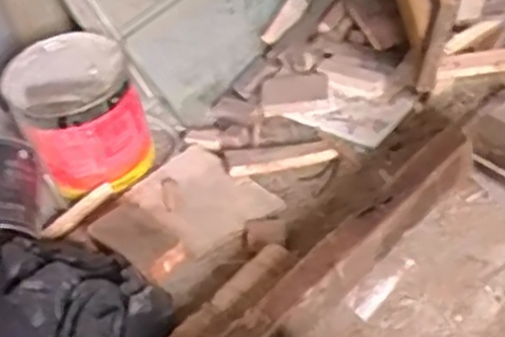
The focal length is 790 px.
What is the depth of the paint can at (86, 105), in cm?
101.8
